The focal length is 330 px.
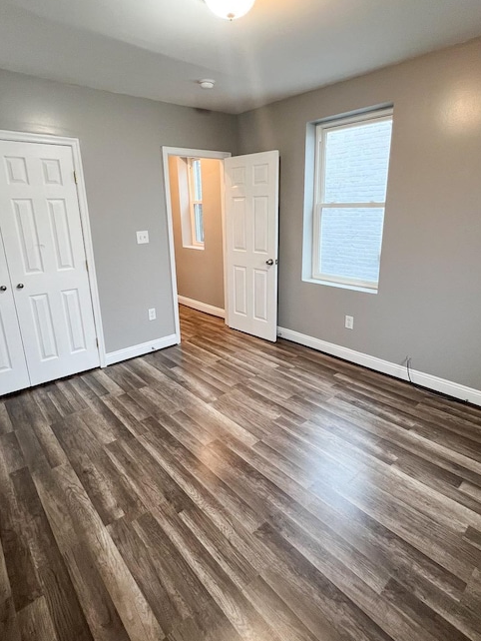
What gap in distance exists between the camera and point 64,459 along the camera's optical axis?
2.14 metres

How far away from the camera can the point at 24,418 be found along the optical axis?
255cm

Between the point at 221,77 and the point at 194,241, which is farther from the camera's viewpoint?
the point at 194,241

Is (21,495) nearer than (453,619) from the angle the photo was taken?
No

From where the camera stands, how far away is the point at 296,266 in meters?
3.59

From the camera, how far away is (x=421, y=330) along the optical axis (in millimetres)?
2757

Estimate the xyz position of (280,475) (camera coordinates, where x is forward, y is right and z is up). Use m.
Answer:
(1.97, 0.23, -0.88)

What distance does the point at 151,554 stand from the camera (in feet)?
5.12

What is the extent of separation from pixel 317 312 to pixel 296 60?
7.28 feet

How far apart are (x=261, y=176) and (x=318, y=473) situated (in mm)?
2845

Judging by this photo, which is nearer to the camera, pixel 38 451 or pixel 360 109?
pixel 38 451

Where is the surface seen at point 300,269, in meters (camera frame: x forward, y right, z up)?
(3.55, 0.65, 0.57)

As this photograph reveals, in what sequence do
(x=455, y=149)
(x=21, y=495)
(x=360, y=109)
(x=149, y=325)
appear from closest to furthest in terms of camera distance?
(x=21, y=495), (x=455, y=149), (x=360, y=109), (x=149, y=325)

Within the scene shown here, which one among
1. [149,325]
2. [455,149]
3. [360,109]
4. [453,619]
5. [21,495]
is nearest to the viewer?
[453,619]

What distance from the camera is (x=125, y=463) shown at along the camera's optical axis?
2.09 metres

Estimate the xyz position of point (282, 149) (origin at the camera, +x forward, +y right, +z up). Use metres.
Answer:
(3.38, 0.45, 1.82)

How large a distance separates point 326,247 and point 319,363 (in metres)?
1.21

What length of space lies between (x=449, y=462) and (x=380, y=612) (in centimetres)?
105

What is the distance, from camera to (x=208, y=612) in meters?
1.34

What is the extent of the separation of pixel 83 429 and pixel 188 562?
1.30m

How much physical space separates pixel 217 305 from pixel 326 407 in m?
2.59

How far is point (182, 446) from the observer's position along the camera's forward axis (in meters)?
2.23

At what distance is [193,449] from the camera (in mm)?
2205
